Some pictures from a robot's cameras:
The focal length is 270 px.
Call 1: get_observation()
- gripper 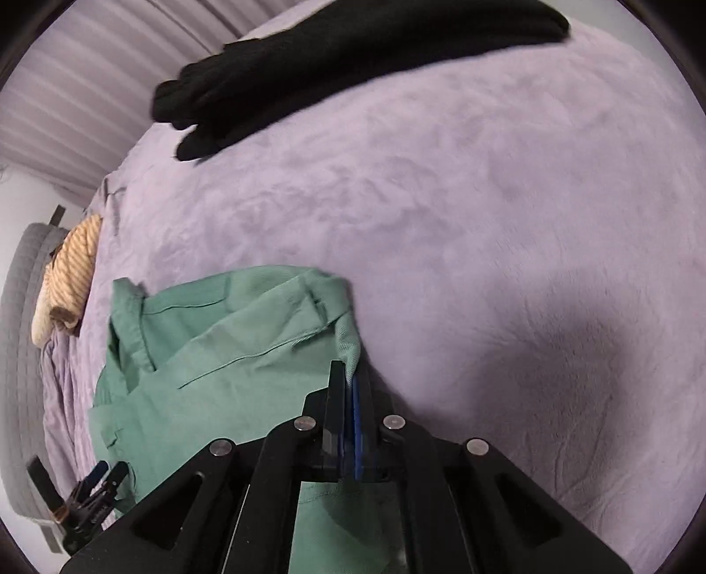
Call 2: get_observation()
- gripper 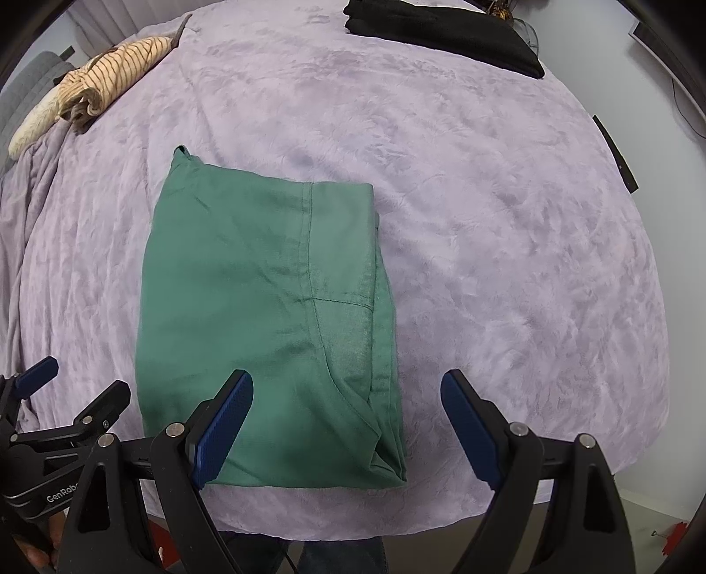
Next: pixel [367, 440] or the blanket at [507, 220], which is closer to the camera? pixel [367, 440]
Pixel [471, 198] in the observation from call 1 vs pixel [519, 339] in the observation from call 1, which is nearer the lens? pixel [519, 339] in the observation from call 1
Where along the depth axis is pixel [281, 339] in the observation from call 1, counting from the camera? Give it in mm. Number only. 122
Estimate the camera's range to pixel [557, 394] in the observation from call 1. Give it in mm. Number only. 73
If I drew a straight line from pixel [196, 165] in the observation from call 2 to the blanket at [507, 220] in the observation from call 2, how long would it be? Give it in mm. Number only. 358
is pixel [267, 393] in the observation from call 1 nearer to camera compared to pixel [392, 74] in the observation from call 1 Yep.
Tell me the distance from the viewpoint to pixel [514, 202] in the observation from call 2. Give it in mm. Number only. 269
